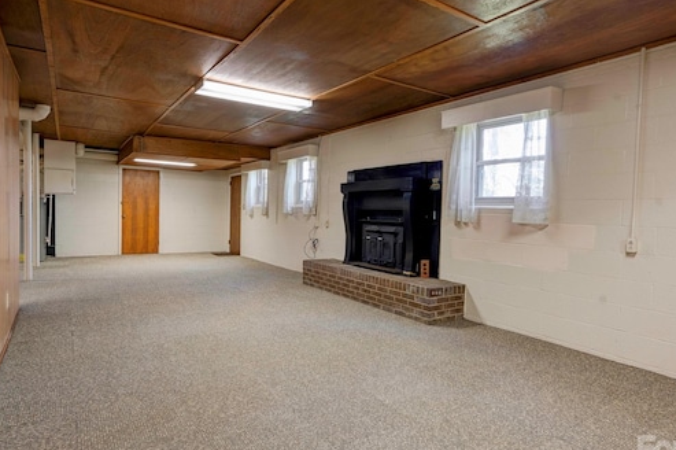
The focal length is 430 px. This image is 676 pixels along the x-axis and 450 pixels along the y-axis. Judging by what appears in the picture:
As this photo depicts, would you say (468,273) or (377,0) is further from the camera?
(468,273)

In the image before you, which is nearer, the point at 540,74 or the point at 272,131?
the point at 540,74

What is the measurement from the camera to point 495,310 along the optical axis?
4.03m

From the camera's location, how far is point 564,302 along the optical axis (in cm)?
348

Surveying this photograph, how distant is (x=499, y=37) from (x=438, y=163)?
182 centimetres

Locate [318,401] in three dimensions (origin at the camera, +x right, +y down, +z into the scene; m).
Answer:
(-0.11, 0.98, 2.39)

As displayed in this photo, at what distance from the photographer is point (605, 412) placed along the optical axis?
2.32 m

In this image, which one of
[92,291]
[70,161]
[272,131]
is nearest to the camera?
[92,291]

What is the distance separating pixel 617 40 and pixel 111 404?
3.86 metres

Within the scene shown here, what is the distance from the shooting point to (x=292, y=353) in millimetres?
3165

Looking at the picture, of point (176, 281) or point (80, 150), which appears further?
point (80, 150)

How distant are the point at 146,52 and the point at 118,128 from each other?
11.9 ft

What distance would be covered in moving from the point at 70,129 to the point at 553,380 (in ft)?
23.5

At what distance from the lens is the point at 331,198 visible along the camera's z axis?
21.1ft

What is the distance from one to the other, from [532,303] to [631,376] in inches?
38.1

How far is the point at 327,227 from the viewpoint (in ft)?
21.4

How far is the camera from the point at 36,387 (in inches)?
97.4

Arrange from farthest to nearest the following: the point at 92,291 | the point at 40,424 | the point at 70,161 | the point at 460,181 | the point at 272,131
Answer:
the point at 70,161 > the point at 272,131 > the point at 92,291 > the point at 460,181 > the point at 40,424

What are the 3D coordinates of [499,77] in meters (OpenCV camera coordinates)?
(1.41, -1.29, 3.72)

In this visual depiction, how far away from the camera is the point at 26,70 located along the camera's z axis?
373 centimetres

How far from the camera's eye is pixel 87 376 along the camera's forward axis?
265 cm

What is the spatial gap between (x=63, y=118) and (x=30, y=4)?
3.75 meters

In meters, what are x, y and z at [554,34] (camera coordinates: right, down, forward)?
(1.44, -1.26, 2.83)
